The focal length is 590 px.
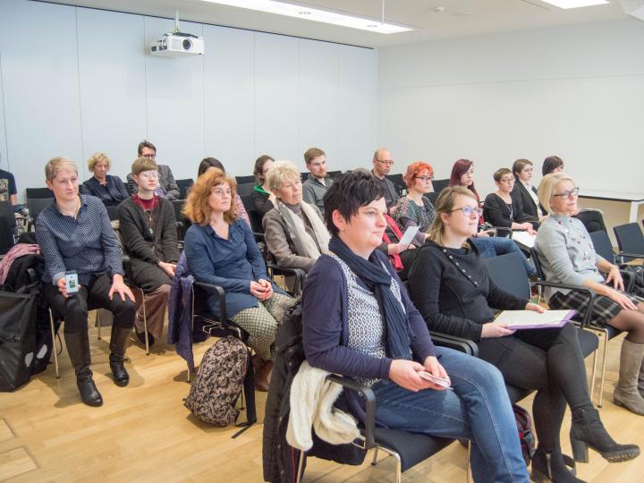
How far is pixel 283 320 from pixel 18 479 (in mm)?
1540

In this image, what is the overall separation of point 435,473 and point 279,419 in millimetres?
1077

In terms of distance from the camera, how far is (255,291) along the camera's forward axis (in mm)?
3324

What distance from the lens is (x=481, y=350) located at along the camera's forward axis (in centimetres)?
257

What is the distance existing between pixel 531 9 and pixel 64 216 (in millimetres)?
5770

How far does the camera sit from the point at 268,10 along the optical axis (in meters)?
6.72

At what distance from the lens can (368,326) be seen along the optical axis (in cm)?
203

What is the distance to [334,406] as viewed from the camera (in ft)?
6.61

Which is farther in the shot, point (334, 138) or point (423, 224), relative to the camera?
point (334, 138)

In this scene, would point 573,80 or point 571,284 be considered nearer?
point 571,284

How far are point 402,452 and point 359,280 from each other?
0.58m

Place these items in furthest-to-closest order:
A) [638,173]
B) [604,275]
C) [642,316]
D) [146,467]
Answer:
[638,173], [604,275], [642,316], [146,467]

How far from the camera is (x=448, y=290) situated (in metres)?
2.62

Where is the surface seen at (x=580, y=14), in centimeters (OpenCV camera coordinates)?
(315, -276, 720)

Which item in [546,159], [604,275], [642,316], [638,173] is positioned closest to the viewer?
[642,316]

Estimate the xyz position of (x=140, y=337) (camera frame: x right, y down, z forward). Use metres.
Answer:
(-1.31, 0.69, 4.27)

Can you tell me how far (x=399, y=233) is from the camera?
13.9 ft

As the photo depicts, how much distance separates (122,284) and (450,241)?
6.60 ft

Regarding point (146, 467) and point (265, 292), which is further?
point (265, 292)

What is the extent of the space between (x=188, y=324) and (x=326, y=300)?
160 cm

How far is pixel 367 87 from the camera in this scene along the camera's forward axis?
10461 mm

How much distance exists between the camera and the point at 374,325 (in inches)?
80.7

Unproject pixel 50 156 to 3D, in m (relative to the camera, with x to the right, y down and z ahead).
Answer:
(-3.13, -0.97, 6.81)
